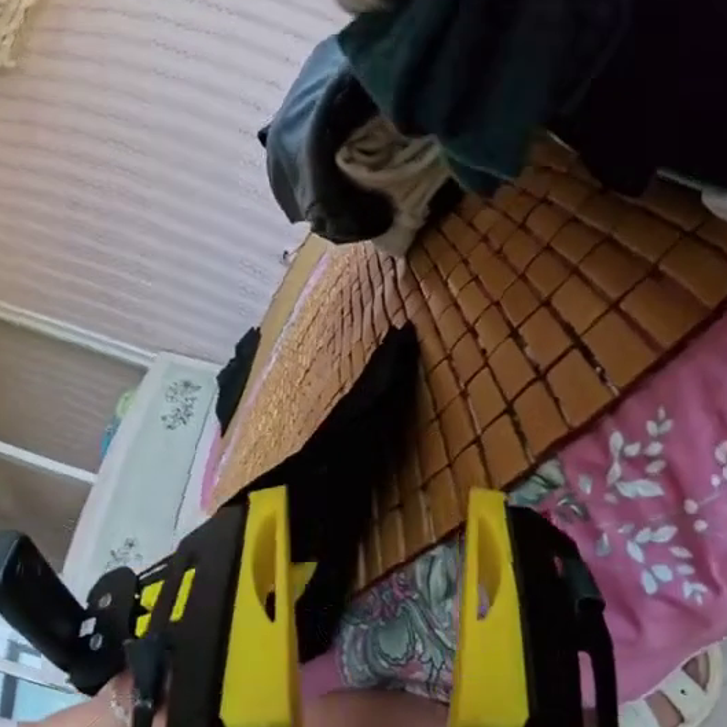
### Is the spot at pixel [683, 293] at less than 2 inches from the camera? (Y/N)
N

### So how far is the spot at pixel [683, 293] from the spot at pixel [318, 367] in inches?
21.0 inches

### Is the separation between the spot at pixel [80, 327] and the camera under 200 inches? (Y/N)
Y

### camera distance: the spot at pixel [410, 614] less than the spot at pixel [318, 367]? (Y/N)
Y

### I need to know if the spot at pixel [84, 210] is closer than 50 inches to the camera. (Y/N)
N

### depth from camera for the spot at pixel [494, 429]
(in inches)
8.1 inches

